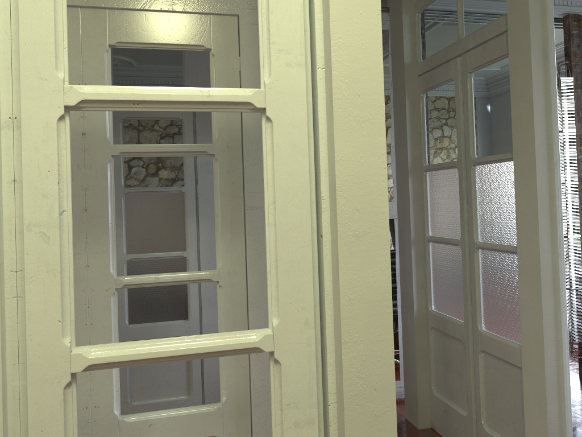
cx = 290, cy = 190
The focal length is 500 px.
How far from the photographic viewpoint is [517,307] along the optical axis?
232 centimetres

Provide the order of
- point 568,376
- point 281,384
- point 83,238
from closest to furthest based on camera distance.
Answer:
point 281,384 < point 83,238 < point 568,376

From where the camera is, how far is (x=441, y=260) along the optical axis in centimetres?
295

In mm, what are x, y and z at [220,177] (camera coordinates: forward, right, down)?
(1738, -244, -45)

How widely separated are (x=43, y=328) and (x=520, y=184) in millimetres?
1928

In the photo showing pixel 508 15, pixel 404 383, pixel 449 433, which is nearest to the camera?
pixel 508 15

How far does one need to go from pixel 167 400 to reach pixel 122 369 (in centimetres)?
34

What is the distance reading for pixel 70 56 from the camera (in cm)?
163

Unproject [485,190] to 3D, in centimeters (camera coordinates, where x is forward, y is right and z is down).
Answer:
(253, 98, 0)

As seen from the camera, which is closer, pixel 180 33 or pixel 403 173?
pixel 180 33

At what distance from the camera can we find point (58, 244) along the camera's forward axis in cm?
82

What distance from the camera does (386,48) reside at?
4.64 meters

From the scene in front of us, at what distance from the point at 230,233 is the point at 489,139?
1.46m

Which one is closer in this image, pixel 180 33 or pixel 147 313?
pixel 180 33

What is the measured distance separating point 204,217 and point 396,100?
1.45 metres

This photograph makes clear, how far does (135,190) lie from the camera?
3117 millimetres

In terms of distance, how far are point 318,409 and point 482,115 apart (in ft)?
6.56

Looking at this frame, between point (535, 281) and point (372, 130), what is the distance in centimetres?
151

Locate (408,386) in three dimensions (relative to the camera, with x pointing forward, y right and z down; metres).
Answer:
(3.21, 0.75, 1.25)

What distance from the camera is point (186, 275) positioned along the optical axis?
1.71 m

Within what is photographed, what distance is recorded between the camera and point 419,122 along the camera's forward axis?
313 centimetres

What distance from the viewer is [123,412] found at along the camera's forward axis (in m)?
3.06

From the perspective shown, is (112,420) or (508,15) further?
(508,15)
